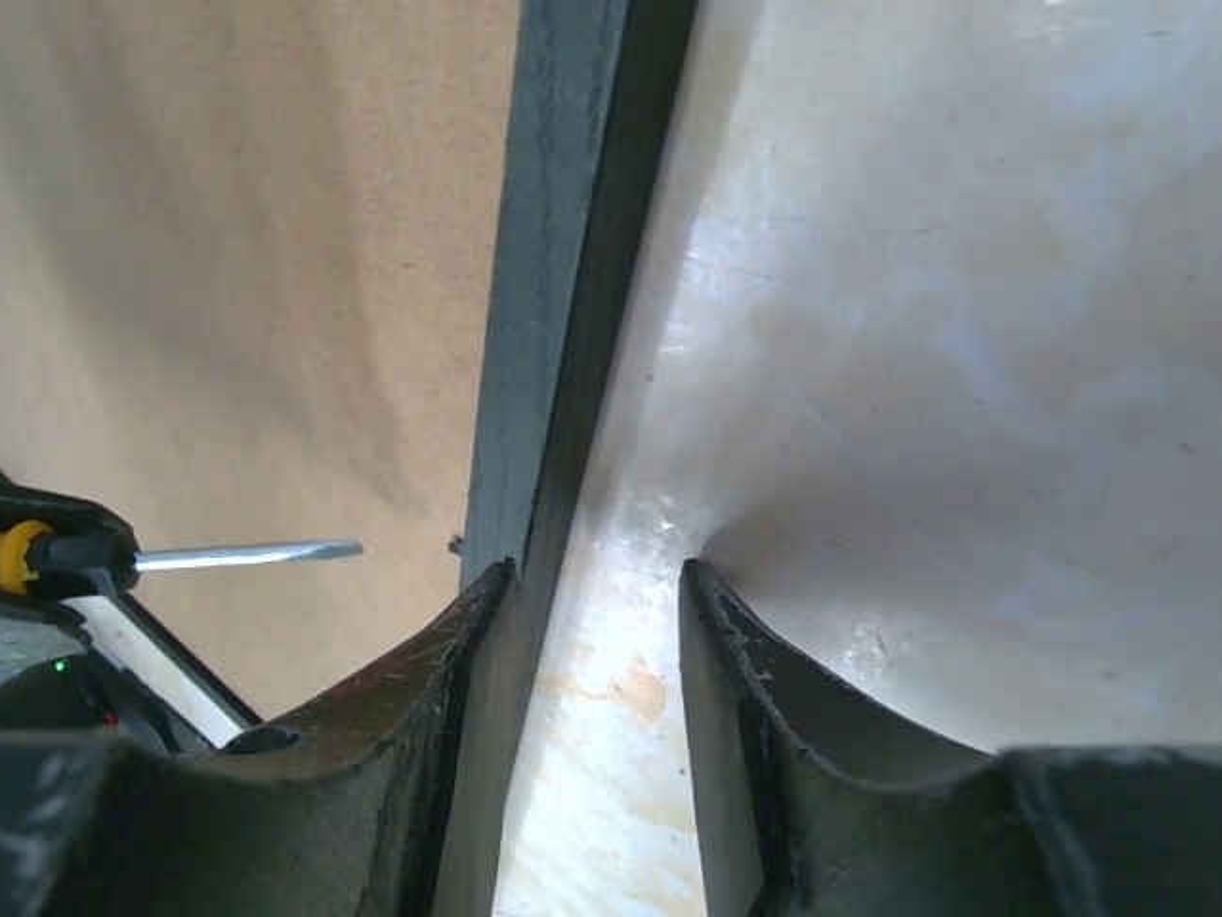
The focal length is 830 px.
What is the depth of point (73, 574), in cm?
15.9
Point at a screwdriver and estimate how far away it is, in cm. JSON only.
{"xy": [41, 562], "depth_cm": 15.9}
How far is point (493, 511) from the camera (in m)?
0.16
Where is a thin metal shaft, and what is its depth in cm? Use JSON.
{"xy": [153, 562], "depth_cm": 17.1}
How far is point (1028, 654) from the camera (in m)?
0.12
